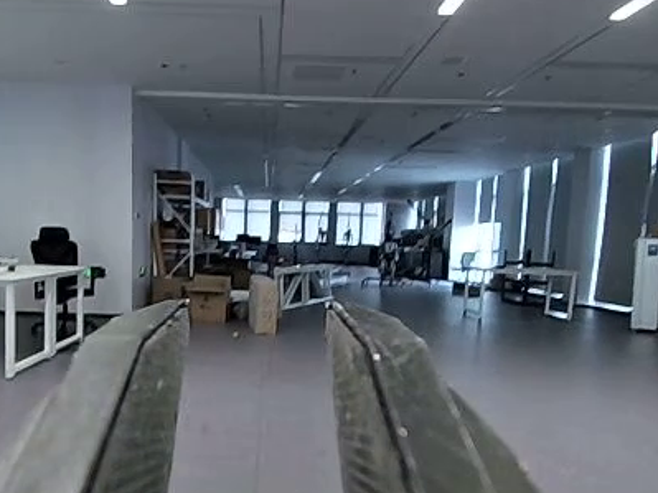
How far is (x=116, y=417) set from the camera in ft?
0.19

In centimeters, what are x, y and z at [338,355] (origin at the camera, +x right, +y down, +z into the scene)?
(0.2, 1.8, 8.1)

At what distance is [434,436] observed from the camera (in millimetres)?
61

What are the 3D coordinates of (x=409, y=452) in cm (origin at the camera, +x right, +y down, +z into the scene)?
(0.9, 2.4, 5.8)

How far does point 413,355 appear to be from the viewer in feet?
0.23

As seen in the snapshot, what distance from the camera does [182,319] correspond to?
8.3cm

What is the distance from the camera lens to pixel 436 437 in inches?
2.38

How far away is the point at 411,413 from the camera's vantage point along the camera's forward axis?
0.206 ft

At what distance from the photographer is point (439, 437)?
0.199 ft

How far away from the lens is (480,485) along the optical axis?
5.7 cm

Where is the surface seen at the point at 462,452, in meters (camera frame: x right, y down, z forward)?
(0.016, 0.025, 0.060)

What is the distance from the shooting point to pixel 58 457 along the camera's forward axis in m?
0.05
